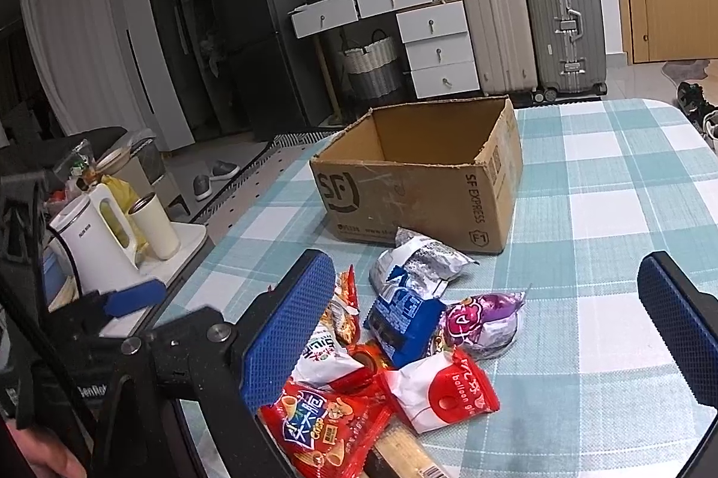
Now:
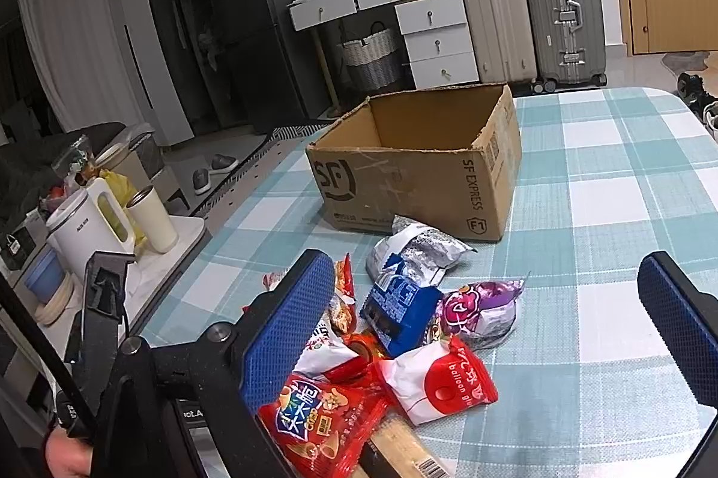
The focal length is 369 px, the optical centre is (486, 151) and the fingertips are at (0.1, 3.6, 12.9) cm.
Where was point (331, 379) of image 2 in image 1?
[337, 389]
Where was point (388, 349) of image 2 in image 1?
[392, 360]
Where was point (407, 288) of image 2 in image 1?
[411, 300]
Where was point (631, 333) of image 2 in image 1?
[630, 344]
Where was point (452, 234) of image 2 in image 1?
[454, 246]
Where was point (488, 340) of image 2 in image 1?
[490, 351]
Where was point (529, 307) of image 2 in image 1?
[530, 319]
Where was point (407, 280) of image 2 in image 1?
[410, 292]
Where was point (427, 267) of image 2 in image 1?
[430, 279]
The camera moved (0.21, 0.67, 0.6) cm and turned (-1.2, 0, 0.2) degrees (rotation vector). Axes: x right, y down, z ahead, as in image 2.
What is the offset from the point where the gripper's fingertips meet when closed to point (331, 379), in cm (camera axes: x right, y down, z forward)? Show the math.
Same point in image 1: (337, 389)
Lens distortion: too large to triangulate
Depth by eye ≈ 20.8 cm
Right of the camera ≈ -10.9 cm
Down from the camera ≈ 16.1 cm
Offset = (right, down, depth) - fingertips = (-10.9, 16.1, 20.8) - (0.1, 3.6, 12.9) = (-11.0, 12.5, 7.9) cm
Would the fingertips close on that exact spot? no
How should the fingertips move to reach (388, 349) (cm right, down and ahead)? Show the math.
Same point in image 1: (392, 360)
Lens distortion: too large to triangulate
Depth by eye ≈ 25.3 cm
Right of the camera ≈ -7.7 cm
Down from the camera ≈ 15.6 cm
Offset = (right, down, depth) - fingertips = (-7.7, 15.6, 25.3) - (0.1, 3.6, 12.9) = (-7.8, 12.0, 12.4) cm
Would the fingertips close on that exact spot? no
